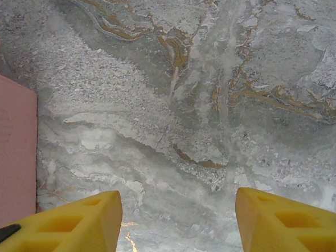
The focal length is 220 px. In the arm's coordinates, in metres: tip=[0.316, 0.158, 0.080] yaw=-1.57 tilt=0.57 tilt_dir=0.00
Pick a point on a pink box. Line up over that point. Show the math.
Pink box: pixel (14, 150)
Spot straight below the gripper: (179, 178)
Offset right in the image ≈ -0.098 m
Offset up in the image ≈ 0.022 m
Image right, in the arm's axes = (cos(yaw), sin(yaw)) = (cos(-1.57), sin(-1.57)) = (0.001, -1.000)
Image up, in the arm's axes = (-sin(yaw), cos(yaw)) = (1.000, 0.001)
Move = offset right × image right + offset up × image up = -0.098 × (0.001, -1.000) + 0.022 × (1.000, 0.001) = (0.022, 0.098) m
New position = tip + move = (0.316, 0.158) + (0.022, 0.098) = (0.338, 0.256) m
Distance to move = √(0.022² + 0.098²) = 0.100 m
Already lined up (within 0.02 m)? 0.100 ≥ 0.02, so no
